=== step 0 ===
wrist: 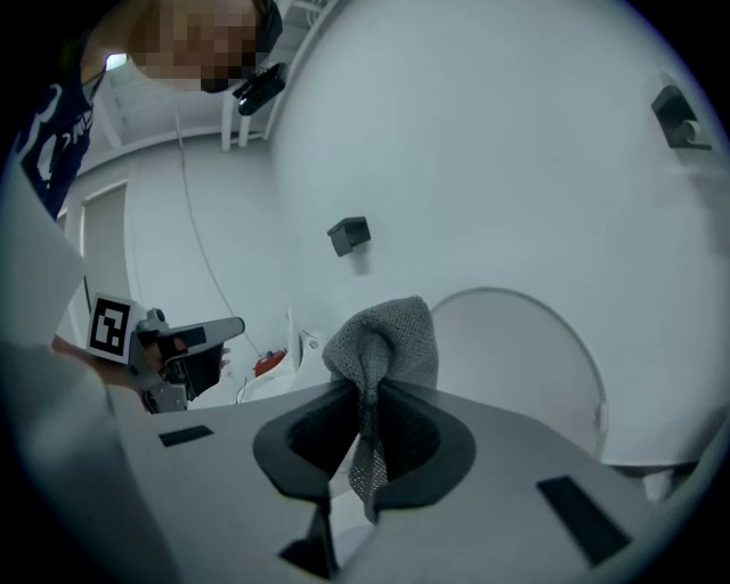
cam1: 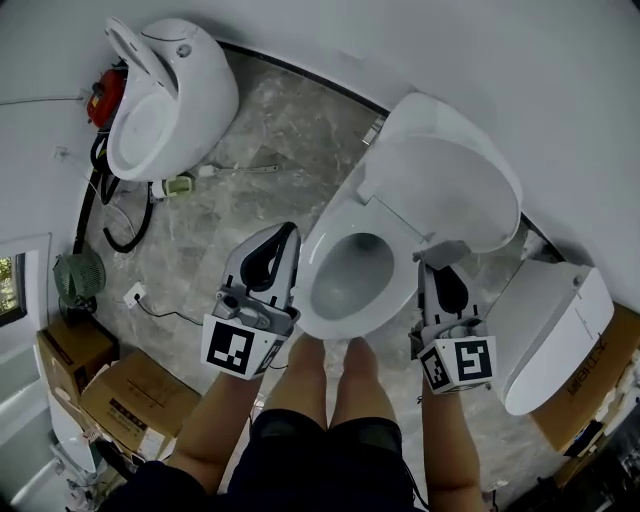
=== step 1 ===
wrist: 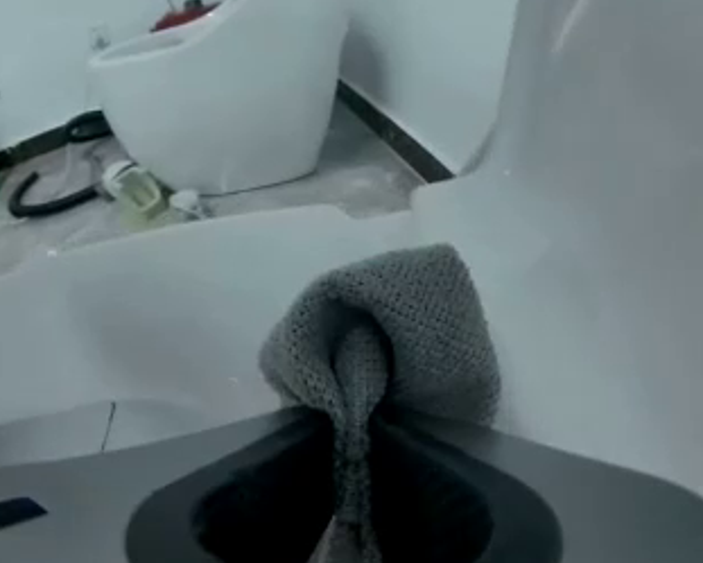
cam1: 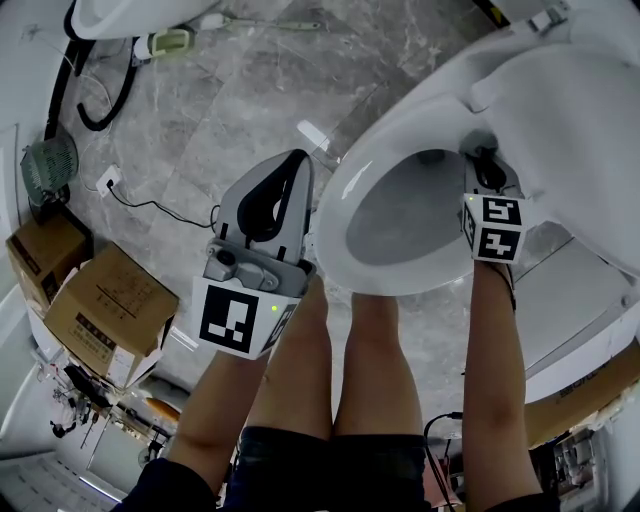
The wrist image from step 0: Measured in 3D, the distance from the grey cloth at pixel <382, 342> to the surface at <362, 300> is 855 millimeters.
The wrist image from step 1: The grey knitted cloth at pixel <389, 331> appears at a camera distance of 101 millimeters.
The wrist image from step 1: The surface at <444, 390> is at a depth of 104 millimeters.
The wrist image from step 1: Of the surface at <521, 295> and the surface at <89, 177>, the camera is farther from the surface at <89, 177>.
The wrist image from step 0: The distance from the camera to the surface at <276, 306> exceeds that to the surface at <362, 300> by 653 millimeters.
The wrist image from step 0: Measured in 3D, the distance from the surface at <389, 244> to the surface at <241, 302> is 1514 millimeters.
